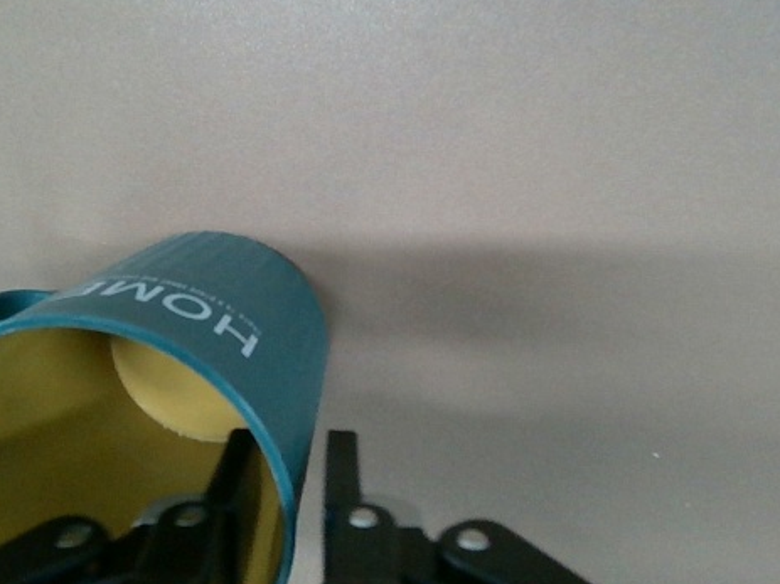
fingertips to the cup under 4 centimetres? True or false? false
